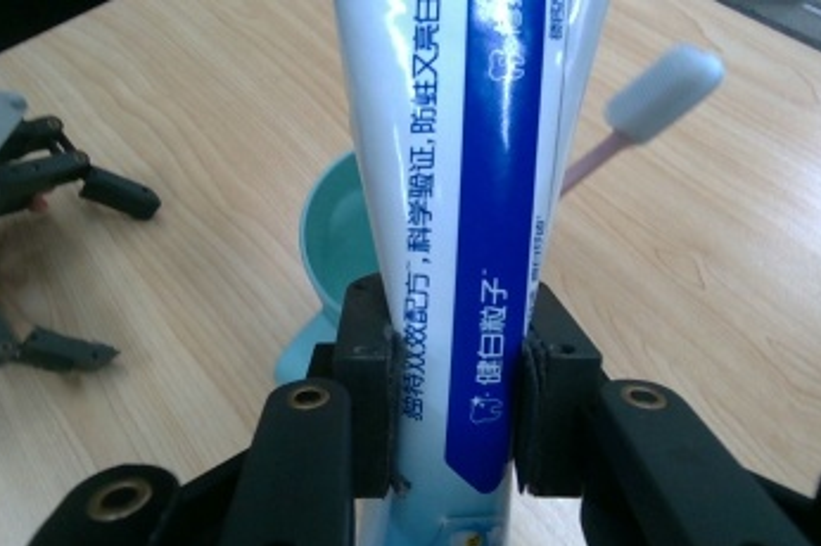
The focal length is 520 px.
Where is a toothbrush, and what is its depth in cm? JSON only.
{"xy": [656, 96], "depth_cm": 13.5}
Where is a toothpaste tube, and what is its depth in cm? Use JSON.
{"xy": [463, 202], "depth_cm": 7.2}
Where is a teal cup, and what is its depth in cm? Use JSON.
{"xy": [340, 255], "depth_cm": 22.0}
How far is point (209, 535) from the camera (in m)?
0.06
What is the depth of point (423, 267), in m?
0.07
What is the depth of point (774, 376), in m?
0.25
